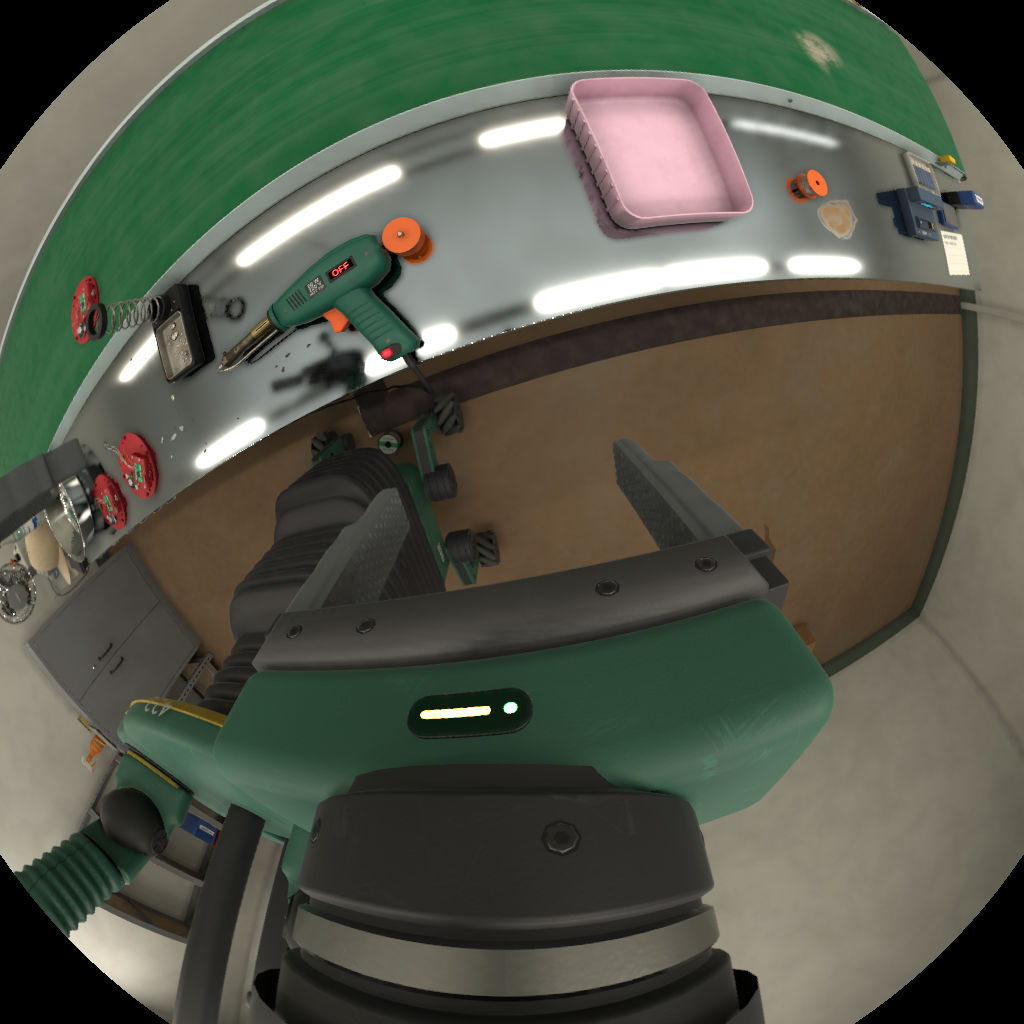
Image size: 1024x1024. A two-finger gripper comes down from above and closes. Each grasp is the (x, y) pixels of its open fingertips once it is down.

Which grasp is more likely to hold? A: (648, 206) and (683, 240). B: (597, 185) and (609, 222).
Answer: A

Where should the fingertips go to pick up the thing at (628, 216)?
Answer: [[588, 208], [625, 192]]

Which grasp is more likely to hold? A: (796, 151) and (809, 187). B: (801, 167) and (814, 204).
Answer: B

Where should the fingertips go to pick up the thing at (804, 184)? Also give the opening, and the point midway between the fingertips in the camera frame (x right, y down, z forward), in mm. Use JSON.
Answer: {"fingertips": [[797, 166], [818, 205]], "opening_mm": 56, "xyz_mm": [361, -397, 217]}

